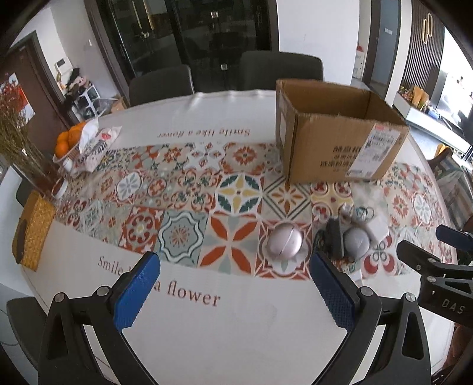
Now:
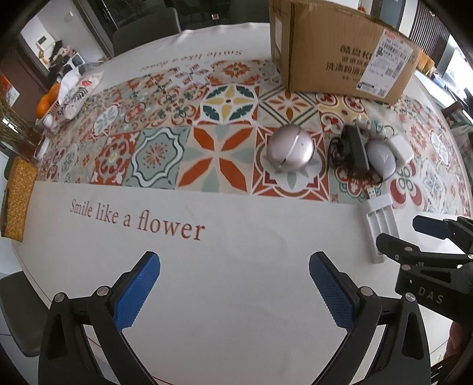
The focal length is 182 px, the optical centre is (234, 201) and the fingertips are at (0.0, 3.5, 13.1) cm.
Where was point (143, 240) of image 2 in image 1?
[172, 302]
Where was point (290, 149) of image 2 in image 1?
[284, 246]
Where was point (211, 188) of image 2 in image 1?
[225, 270]
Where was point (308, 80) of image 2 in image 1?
[304, 175]
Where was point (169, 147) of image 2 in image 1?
[191, 231]
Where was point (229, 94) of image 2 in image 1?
[239, 184]
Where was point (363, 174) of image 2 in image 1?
[340, 258]
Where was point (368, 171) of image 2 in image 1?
[343, 256]
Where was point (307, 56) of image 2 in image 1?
[304, 159]
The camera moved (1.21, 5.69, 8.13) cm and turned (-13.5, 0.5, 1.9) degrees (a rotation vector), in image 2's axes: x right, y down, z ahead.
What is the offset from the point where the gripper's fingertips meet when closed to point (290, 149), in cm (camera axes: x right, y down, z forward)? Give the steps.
In image 1: (284, 246)
Lens distortion: too large to triangulate
Depth by eye ≈ 17.8 cm
Right of the camera ≈ 5.8 cm
Down from the camera ≈ -5.4 cm
Offset = (right, down, depth) − fingertips = (5.8, -5.4, 17.8) − (0.0, 3.5, 13.1) = (5.8, -8.9, 4.7) cm
Would closing now pinch that exact spot? no
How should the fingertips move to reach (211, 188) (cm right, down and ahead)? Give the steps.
In image 1: (225, 270)
Lens distortion: too large to triangulate
Depth by eye ≈ 20.7 cm
Right of the camera = (x − centre x) × depth ÷ focal length = (211 − 234) × 20.7 ÷ 182 = -2.6 cm
Down from the camera = (y − centre y) × depth ÷ focal length = (188 − 201) × 20.7 ÷ 182 = -1.5 cm
Offset = (right, down, depth) − fingertips = (-2.6, -1.5, 20.7) − (0.0, 3.5, 13.1) = (-2.6, -5.0, 7.6) cm
Would closing now pinch that exact spot? no
